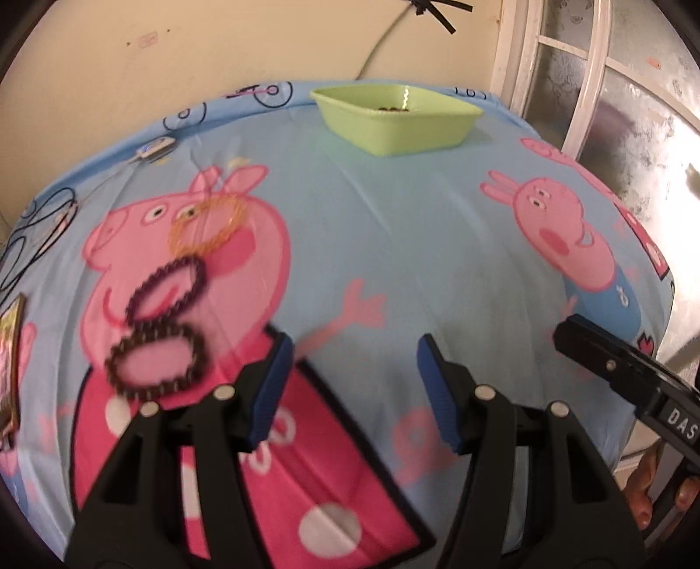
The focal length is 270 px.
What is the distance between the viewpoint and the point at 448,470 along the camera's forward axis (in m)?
0.090

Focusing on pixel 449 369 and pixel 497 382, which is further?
pixel 497 382

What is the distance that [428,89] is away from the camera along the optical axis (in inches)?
17.65

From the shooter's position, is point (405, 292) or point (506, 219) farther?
point (506, 219)

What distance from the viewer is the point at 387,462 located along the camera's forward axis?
94 millimetres

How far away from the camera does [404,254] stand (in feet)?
0.551

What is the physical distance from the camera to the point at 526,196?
0.738 ft

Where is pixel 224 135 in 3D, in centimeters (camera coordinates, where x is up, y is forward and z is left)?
(20.3, 31.5, 18.4)

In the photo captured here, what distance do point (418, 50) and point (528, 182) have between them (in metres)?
0.398

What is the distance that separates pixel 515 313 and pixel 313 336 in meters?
0.119

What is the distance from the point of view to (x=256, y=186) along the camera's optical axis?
21.7cm

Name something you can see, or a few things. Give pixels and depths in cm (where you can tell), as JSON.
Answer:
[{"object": "brown bead bracelet", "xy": [155, 363]}, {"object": "green tray", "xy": [396, 118], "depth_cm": 20.9}, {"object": "dark purple bead bracelet", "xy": [169, 287]}, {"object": "gold chain bracelet", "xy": [210, 226]}, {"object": "small card", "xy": [11, 359]}, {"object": "blue cartoon-print cloth", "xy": [394, 245], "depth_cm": 17.2}]

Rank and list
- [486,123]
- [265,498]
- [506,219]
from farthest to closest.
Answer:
[486,123] > [506,219] > [265,498]

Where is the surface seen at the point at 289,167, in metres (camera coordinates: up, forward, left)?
(0.105, 0.239, 0.061)

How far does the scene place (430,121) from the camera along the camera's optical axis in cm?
22.5

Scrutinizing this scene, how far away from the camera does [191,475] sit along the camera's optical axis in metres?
0.081

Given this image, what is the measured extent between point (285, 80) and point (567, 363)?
542 mm

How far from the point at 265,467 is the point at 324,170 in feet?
0.761
